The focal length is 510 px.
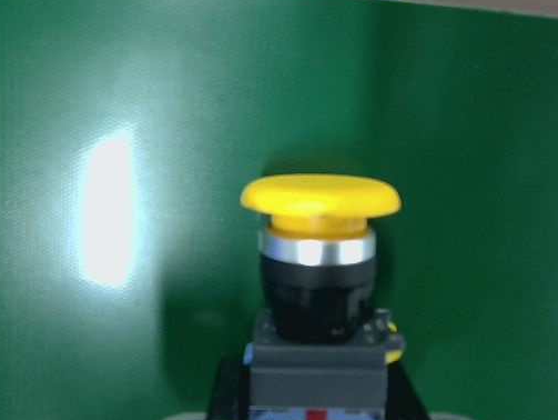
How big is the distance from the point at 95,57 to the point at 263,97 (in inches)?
1.83

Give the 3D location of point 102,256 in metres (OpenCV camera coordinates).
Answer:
(-0.051, 0.013, 0.148)

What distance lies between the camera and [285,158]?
0.145m

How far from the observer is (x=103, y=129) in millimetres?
142

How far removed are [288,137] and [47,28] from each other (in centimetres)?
7.1

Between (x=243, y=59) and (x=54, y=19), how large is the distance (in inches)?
2.01

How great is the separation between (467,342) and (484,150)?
57mm

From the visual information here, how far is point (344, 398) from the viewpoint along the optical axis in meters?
0.127

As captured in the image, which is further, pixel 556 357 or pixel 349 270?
pixel 556 357

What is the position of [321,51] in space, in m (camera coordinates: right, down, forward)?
(0.012, -0.043, 0.140)

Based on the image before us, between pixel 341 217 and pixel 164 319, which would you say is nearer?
pixel 341 217

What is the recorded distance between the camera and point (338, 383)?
12.7 centimetres

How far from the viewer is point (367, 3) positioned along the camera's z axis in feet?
0.454

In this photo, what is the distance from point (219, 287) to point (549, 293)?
0.322ft

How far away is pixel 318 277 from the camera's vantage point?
0.124 meters

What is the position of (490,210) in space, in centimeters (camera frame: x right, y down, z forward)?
(6.1, 0.0, 14.9)

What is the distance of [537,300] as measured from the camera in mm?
154

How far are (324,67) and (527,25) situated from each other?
0.057 metres

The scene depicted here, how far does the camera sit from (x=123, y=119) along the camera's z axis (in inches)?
5.57

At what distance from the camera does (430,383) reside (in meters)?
0.157
